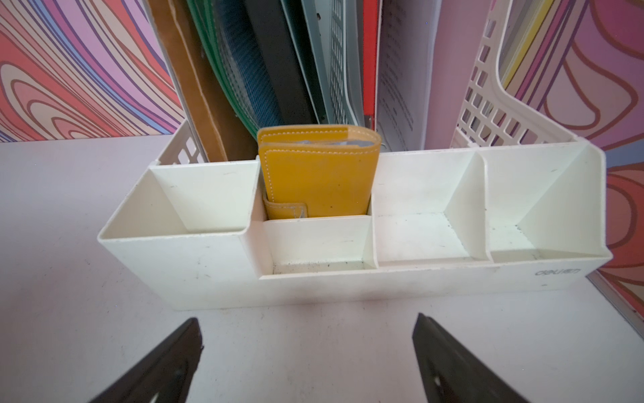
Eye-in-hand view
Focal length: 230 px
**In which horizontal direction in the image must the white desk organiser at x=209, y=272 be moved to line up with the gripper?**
Right.

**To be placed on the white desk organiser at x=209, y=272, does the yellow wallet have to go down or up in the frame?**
Down.

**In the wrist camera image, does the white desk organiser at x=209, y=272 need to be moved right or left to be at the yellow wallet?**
Right.

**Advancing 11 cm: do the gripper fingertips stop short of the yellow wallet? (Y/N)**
N.

